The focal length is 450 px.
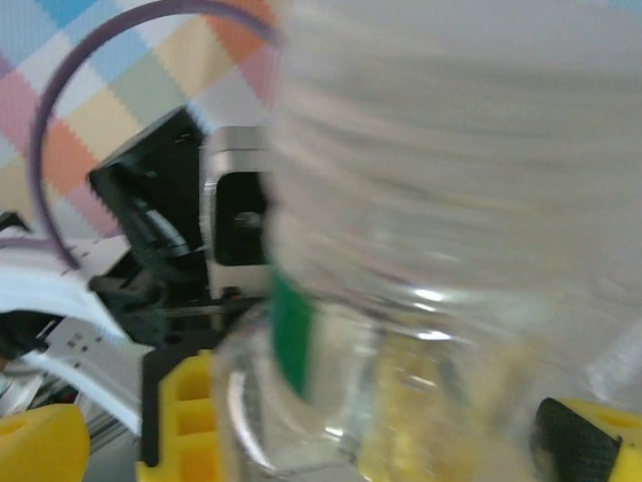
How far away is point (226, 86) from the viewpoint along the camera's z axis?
68.3 centimetres

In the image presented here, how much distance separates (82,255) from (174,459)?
254 mm

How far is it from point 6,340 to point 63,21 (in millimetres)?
451

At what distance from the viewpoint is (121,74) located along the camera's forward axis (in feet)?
2.135

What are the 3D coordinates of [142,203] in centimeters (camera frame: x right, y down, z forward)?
(-8.9, -1.9, 22.0)

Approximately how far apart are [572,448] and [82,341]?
486 millimetres

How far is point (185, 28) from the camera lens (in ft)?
2.113

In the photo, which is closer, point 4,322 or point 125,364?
point 4,322

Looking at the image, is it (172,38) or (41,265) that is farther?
(172,38)

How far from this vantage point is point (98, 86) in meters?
0.651

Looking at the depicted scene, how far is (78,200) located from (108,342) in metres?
0.330

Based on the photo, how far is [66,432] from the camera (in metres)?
0.083

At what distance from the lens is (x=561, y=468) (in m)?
0.084

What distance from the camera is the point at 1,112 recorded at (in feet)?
2.111

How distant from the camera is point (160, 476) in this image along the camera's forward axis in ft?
0.367

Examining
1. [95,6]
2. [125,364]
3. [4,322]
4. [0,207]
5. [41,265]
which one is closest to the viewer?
[41,265]

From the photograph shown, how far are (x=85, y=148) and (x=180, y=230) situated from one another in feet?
1.800

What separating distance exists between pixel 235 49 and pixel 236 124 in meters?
0.107

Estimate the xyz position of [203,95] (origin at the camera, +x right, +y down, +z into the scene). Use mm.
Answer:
(-179, -220, 681)

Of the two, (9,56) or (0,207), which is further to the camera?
(0,207)

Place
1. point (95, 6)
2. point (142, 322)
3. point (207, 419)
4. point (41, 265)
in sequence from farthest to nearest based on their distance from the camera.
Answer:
1. point (95, 6)
2. point (41, 265)
3. point (142, 322)
4. point (207, 419)

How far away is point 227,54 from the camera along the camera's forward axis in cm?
66.6

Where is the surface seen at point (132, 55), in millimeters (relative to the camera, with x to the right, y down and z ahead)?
(-273, -268, 644)
